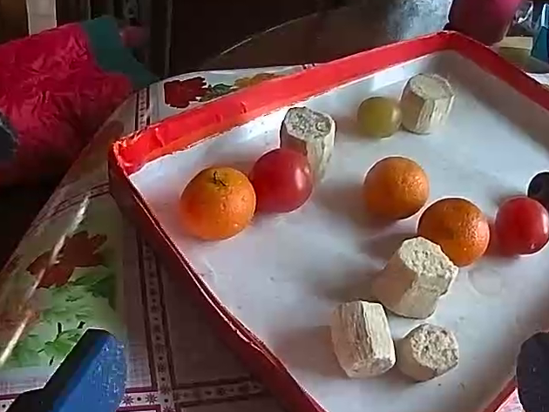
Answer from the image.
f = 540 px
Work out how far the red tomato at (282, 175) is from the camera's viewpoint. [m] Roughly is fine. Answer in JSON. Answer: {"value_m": 0.26}
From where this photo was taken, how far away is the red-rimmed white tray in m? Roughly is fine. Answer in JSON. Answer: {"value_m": 0.24}
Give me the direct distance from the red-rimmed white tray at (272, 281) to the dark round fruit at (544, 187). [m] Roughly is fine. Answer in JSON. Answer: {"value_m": 0.17}
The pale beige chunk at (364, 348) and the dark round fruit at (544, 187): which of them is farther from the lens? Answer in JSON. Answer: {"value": "dark round fruit"}
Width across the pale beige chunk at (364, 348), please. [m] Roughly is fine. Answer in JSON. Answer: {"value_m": 0.02}
